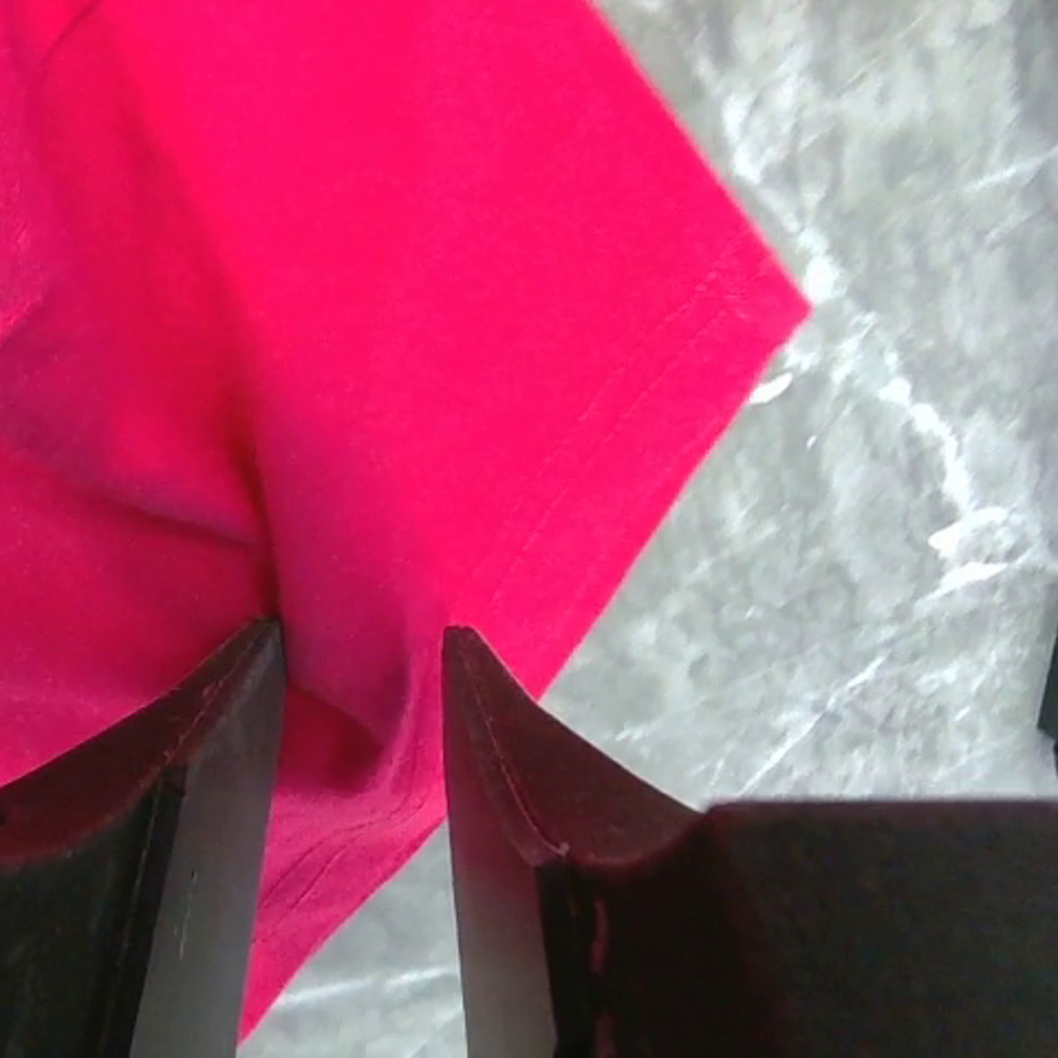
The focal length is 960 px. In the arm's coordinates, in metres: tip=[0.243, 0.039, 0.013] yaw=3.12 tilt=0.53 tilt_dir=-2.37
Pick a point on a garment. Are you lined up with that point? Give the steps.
Garment: pixel (40, 331)
Going straight down, the gripper lands at: (352, 640)
Gap right in the picture ≈ -0.037 m
Gap up in the picture ≈ 0.054 m
Picture right, in the arm's axes = (cos(yaw), sin(yaw)) = (cos(3.12), sin(3.12)) = (-1.000, 0.022)
Picture up, in the arm's axes = (-sin(yaw), cos(yaw)) = (-0.022, -1.000)
Move = gap right · picture right + gap up · picture up = -0.037 · (-1.000, 0.022) + 0.054 · (-0.022, -1.000) = (0.036, -0.055) m
Goal = tip + move = (0.243, 0.039) + (0.036, -0.055) = (0.279, -0.016) m
Distance to move = √(0.036² + (-0.055)²) = 0.066 m
Lined up (within 0.02 m)? 0.066 ≥ 0.02, so no
